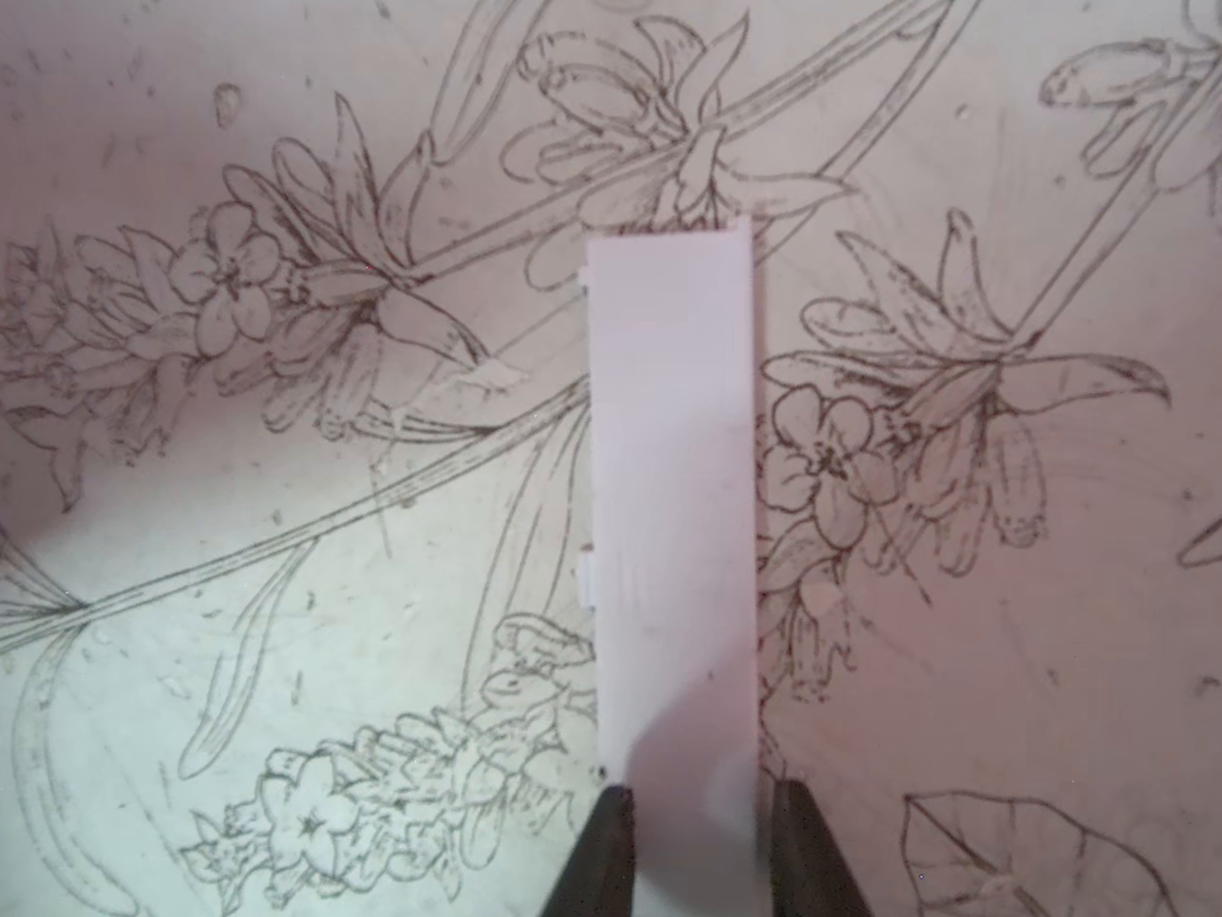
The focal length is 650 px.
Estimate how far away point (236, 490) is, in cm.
10.9
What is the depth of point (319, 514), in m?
0.11
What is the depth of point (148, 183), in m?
0.11
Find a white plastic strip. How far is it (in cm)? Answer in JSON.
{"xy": [671, 285], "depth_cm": 9.7}
